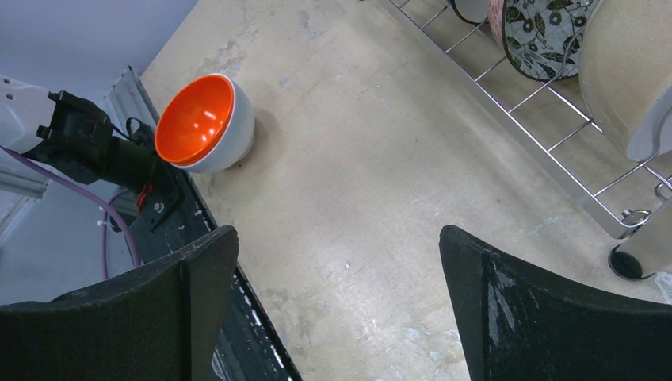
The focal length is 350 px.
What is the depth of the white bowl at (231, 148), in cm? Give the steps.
Actual size ≈ 9.8 cm
Edge pixels: (203, 172), (244, 94)
Size in pixels = sqrt((244 - 203)^2 + (172 - 94)^2) = 88 px
Distance = focal length * actual size / size in pixels = 350 * 9.8 / 88 = 39.0 cm
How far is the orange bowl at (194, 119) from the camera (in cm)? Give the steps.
Actual size ≈ 11.7 cm
Edge pixels: (164, 160), (228, 78)
Size in pixels = sqrt((228 - 164)^2 + (160 - 78)^2) = 104 px
Distance = focal length * actual size / size in pixels = 350 * 11.7 / 104 = 39.4 cm
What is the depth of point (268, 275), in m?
0.35
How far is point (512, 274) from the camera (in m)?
0.09
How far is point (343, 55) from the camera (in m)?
0.40
